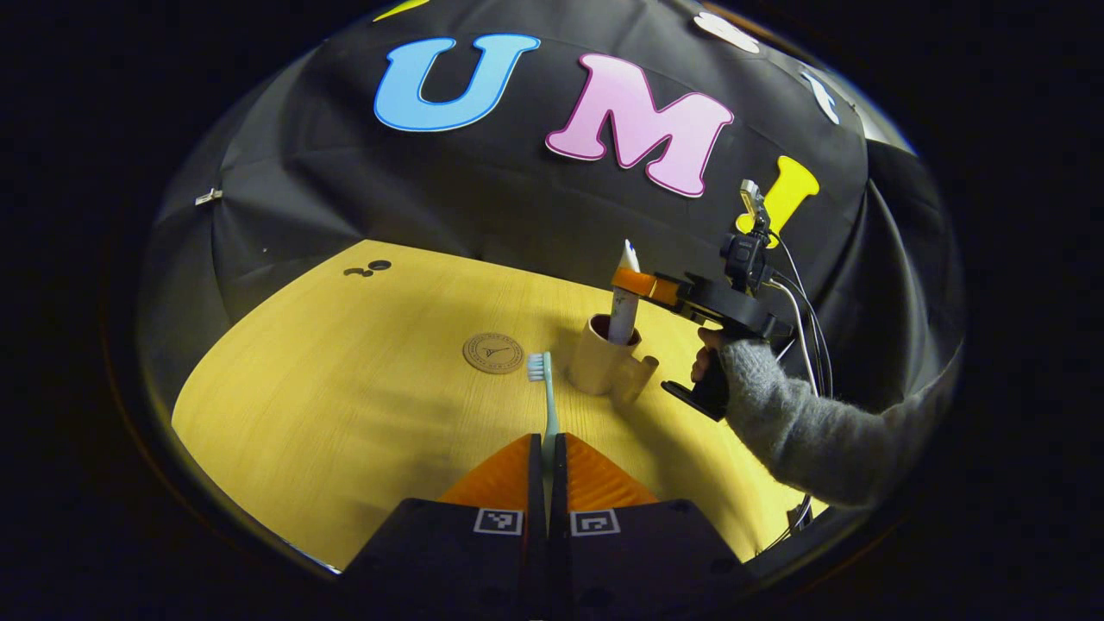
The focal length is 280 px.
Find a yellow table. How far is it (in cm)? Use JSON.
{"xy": [327, 388], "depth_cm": 24.4}
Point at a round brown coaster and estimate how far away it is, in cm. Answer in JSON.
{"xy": [493, 352], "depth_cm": 40.0}
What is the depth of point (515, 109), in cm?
37.6
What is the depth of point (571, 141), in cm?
42.5
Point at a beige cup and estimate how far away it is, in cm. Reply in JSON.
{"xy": [599, 370], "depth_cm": 34.1}
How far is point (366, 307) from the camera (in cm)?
39.7
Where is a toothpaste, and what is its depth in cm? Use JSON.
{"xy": [624, 293], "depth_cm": 31.5}
